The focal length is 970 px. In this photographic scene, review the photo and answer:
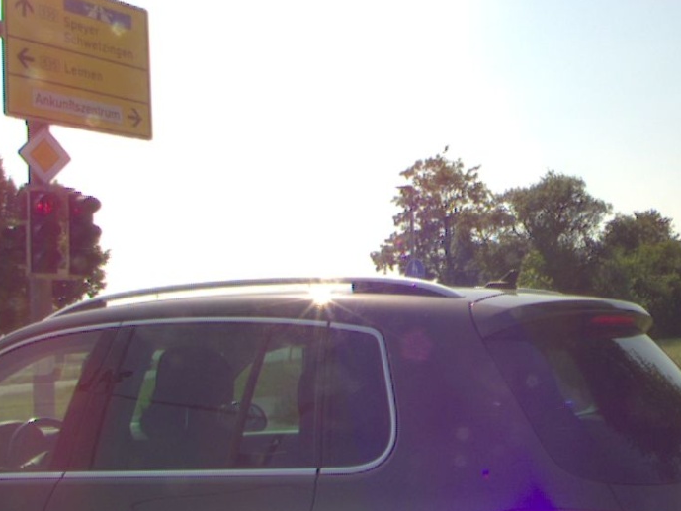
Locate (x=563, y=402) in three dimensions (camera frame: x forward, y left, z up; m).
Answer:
(2.30, -0.54, -0.34)

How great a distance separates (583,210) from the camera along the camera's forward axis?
47259 mm

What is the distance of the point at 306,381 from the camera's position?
2.38 metres

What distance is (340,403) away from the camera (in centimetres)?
252

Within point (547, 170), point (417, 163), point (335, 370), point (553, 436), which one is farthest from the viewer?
point (417, 163)

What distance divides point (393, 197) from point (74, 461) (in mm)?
71656

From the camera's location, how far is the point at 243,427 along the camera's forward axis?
8.62 ft

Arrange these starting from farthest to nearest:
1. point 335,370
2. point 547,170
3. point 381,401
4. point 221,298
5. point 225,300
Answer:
point 547,170, point 221,298, point 225,300, point 335,370, point 381,401

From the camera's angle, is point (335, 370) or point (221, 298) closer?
point (335, 370)

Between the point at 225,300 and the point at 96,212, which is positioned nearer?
the point at 225,300

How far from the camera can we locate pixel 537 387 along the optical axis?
2300 mm

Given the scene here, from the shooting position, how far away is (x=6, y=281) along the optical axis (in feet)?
197

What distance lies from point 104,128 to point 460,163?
193 ft

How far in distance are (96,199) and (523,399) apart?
12787mm

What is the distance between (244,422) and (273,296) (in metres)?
0.42

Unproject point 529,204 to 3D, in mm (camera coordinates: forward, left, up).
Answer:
(47019, -9266, 2363)

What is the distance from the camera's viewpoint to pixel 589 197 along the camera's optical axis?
48894mm

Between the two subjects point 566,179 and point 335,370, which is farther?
point 566,179

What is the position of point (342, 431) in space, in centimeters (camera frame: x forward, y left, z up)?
(255, -1, -45)

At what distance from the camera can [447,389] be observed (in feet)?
7.74

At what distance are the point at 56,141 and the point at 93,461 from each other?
12.4 metres

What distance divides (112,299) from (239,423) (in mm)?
754

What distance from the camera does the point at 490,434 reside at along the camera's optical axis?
2.25 meters
